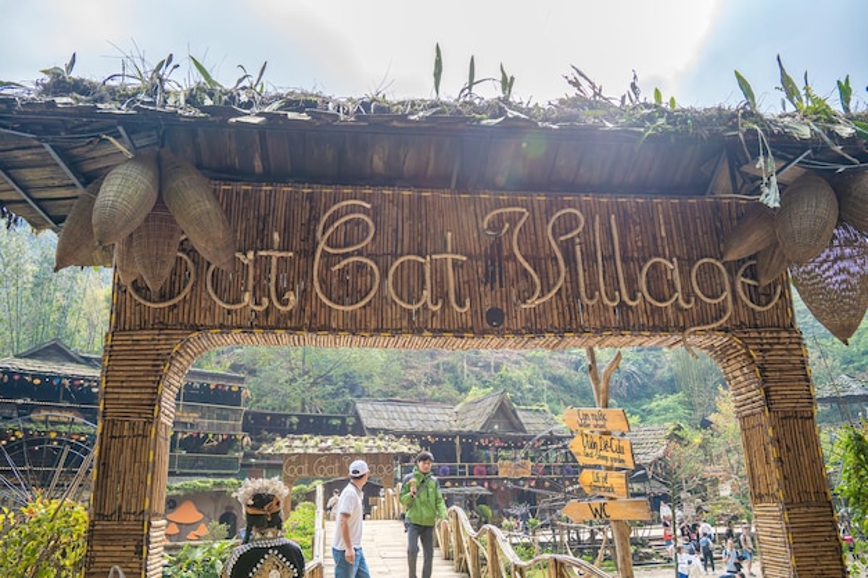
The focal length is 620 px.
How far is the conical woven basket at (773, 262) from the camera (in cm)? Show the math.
Edge pixels: (756, 277), (787, 261)
Actual size ≈ 26.4 cm
Size in the image = √((787 - 756)² + (277 - 261)²) = 35 px
Distance = focal length × actual size / size in the image = 620 × 26.4 / 35 = 467.7 cm
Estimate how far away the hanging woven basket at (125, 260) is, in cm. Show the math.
Edge pixels: (120, 240), (130, 284)
Actual size ≈ 30.3 cm
Size in the image = √((130 - 120)² + (284 - 240)²) = 45 px
Distance = focal length × actual size / size in the image = 620 × 30.3 / 45 = 417.5 cm
